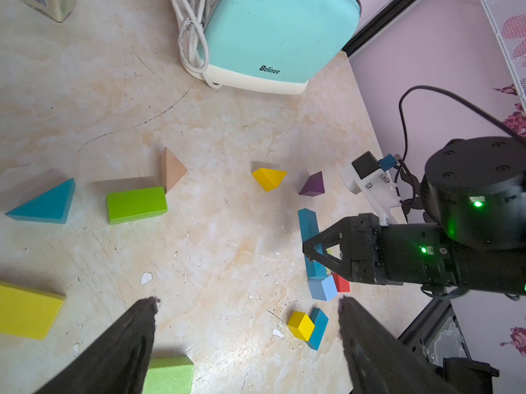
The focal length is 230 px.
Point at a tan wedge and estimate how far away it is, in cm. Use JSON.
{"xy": [173, 169], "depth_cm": 28.3}
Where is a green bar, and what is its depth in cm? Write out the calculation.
Location: (135, 204)
Opposite edges: (134, 190), (138, 219)
Span in pixels = √((138 - 134)² + (219 - 190)²) = 29 px
Actual span ≈ 3.1 cm
Depth = focal length · actual span / span in pixels = 230 · 3.1 / 29 = 24.6 cm
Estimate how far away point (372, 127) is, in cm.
67.7
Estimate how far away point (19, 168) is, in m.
0.228
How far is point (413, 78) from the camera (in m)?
0.633
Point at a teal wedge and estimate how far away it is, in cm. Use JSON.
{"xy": [47, 204], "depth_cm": 20.9}
